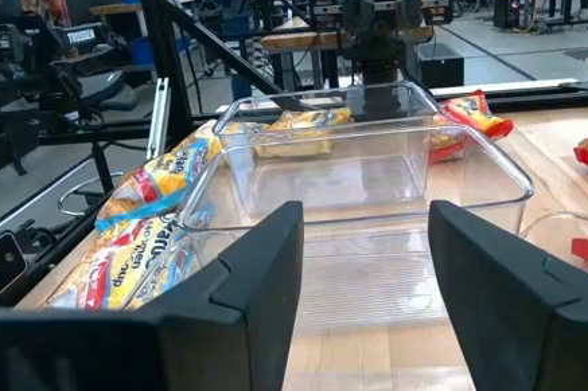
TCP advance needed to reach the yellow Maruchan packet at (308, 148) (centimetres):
34.4
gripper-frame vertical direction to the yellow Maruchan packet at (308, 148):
down
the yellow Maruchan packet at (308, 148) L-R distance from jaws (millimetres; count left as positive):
27
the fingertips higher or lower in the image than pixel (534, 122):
lower
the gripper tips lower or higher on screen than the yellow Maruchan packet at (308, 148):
lower
